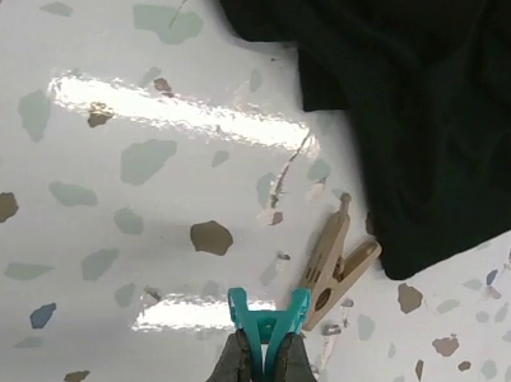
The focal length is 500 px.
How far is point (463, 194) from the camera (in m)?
0.25
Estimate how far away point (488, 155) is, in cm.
24.3
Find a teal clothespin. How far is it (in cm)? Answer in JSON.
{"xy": [264, 326], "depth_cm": 15.2}
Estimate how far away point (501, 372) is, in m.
0.32
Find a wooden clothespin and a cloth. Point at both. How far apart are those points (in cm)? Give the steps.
Wooden clothespin: pixel (333, 274), depth ≈ 23.5 cm
Cloth: pixel (474, 65), depth ≈ 23.2 cm
Gap across the image ≈ 11.9 cm
Depth gap = 23.5 - 23.2 = 0.3 cm
Straight-line distance = sqrt(gap across the image^2 + depth gap^2) = sqrt(11.9^2 + 0.3^2) = 11.9 cm
